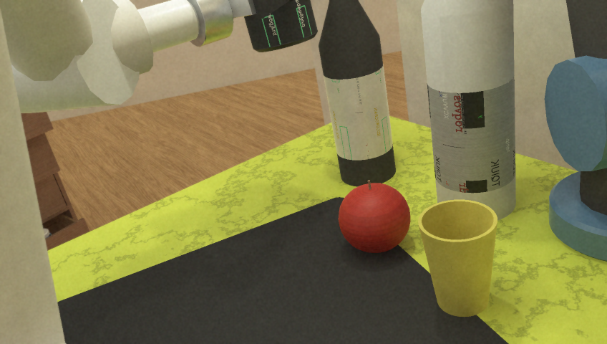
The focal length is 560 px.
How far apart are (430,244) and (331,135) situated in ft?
1.503

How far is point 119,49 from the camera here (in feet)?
1.588

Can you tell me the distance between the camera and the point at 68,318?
605 mm

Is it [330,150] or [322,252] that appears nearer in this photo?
[322,252]

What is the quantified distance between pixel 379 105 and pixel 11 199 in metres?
0.535

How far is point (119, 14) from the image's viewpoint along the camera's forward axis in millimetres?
487

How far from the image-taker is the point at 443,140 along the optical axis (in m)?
0.597

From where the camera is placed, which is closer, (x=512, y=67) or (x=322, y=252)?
(x=512, y=67)

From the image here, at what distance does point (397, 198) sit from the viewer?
583mm

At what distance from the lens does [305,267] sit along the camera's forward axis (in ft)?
1.997

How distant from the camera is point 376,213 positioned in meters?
0.569

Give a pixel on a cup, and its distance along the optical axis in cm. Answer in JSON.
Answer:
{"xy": [460, 258], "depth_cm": 46.3}

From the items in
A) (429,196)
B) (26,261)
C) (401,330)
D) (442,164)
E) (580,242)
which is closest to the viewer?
(26,261)

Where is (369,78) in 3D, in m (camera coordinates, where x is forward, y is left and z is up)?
(0.678, -0.080, 0.113)

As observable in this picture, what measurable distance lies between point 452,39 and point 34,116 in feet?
4.853

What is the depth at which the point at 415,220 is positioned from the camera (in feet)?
2.136

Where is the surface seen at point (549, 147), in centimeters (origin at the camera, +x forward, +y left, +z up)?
(84.1, -36.9, 3.7)

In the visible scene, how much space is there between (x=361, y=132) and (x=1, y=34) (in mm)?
522
